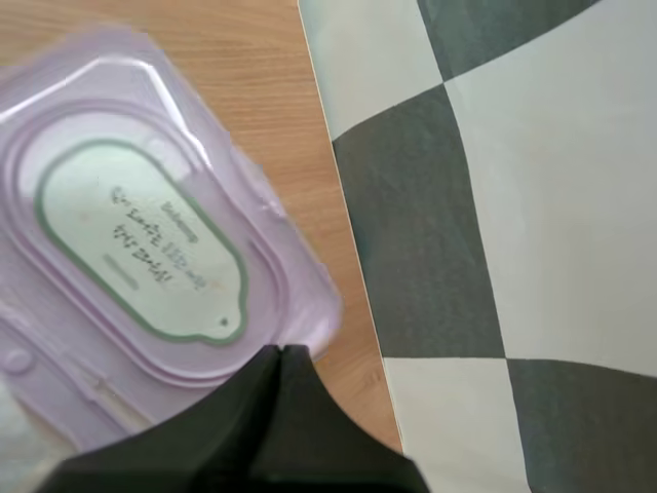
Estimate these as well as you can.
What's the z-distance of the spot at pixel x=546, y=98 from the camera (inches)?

~7.0 in

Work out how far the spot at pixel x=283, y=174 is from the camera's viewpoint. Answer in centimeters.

~24.7 cm

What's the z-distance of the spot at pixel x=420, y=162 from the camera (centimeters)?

~23.5 cm

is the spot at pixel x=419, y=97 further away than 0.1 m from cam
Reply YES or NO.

YES

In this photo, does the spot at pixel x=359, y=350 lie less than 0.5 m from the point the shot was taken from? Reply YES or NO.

YES

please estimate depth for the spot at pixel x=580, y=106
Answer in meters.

~0.167 m

